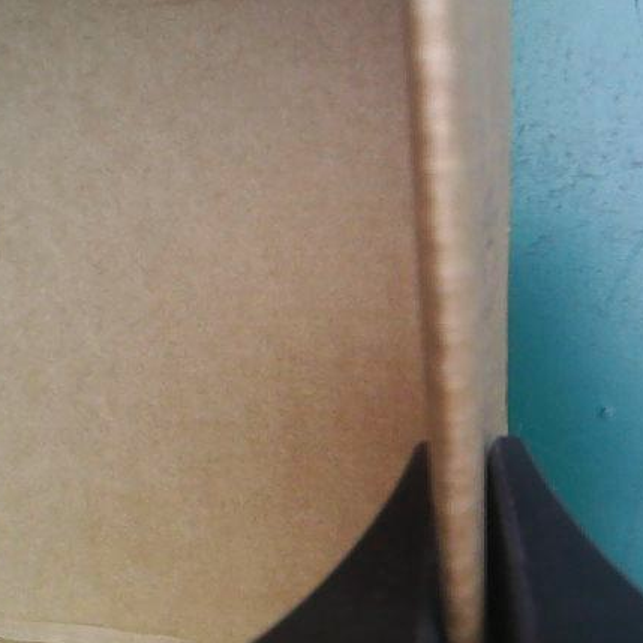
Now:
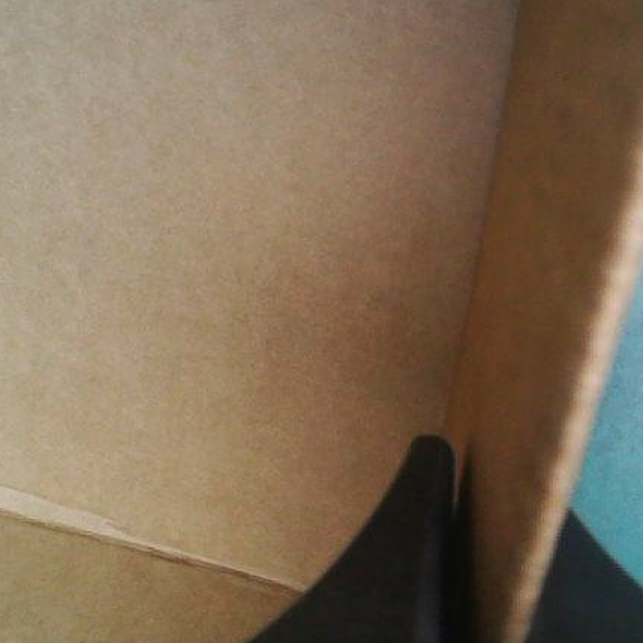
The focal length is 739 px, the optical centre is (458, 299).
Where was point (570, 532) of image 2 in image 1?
on the gripper
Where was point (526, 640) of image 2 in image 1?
on the gripper
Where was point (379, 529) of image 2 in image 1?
on the gripper
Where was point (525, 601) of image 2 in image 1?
on the gripper
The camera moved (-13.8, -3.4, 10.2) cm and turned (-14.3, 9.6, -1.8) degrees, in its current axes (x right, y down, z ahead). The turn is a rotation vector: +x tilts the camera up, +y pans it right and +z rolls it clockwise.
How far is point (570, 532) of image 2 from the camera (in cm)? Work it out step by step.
Match in image 1: it moves with the camera, so can't triangulate
Depth ~ 9.1 cm
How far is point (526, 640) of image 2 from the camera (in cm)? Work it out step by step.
Match in image 1: it moves with the camera, so can't triangulate
Depth ~ 6.9 cm
